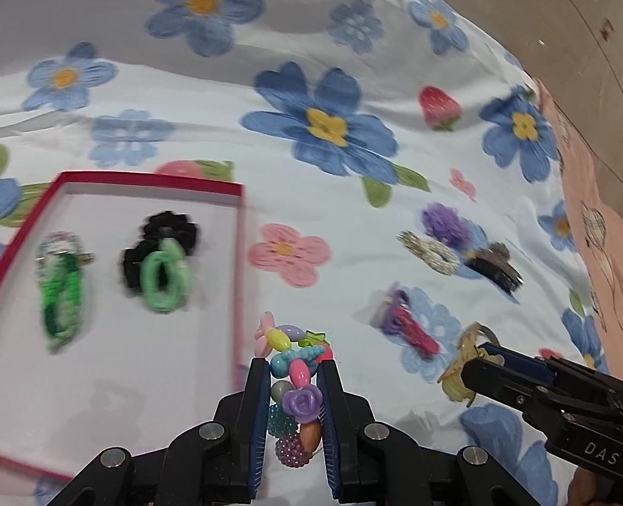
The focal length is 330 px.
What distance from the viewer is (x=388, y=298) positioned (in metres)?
0.30

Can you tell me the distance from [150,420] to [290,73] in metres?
0.53

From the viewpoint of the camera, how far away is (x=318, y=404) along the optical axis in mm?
99

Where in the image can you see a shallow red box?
[149, 179]

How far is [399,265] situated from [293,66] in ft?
1.22

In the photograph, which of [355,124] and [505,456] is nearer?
[505,456]

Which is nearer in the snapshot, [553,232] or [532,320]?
[532,320]

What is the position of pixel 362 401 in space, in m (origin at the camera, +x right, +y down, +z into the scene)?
(0.017, 0.046, 0.094)

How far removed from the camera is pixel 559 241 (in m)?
0.59

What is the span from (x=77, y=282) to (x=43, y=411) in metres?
0.10

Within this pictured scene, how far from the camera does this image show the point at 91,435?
14.8cm

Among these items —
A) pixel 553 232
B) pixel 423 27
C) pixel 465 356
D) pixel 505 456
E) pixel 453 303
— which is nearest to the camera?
pixel 465 356

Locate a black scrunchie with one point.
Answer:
(165,235)

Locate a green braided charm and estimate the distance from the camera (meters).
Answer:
(61, 299), 0.193 meters

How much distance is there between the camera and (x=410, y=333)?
289 millimetres

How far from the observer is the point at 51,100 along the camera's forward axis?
0.31 metres

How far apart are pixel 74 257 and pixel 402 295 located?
0.30 meters

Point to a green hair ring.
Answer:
(162, 277)

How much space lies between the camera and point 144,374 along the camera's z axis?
192 mm

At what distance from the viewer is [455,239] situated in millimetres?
439

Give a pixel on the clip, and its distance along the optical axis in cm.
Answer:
(459, 383), 17.5 cm

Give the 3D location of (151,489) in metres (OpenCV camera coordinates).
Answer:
(-0.038, 0.056, 0.056)
